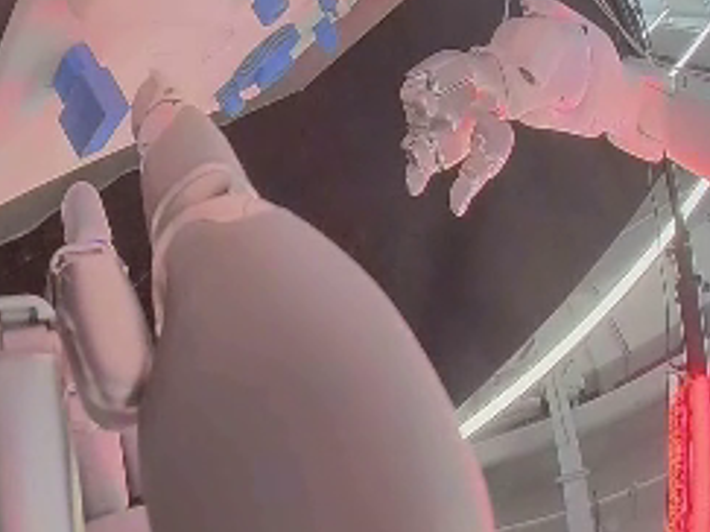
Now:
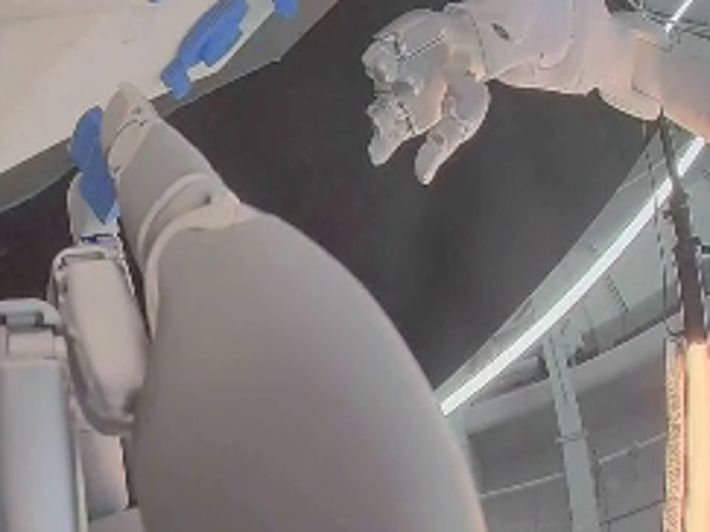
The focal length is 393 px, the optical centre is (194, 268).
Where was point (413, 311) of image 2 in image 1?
[423, 342]
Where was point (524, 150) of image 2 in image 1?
[536, 189]
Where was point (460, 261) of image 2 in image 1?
[470, 295]
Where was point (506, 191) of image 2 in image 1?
[518, 228]
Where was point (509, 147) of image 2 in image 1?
[522, 185]
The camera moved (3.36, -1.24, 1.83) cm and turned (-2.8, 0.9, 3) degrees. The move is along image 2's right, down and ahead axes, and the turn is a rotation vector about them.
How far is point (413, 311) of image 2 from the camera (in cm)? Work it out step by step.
Same point in image 1: (423, 342)
Lens distortion: too large to triangulate
Depth: about 111.9 cm
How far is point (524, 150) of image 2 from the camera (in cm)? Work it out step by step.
Same point in image 1: (536, 189)
Lens distortion: too large to triangulate
Depth: about 90.5 cm
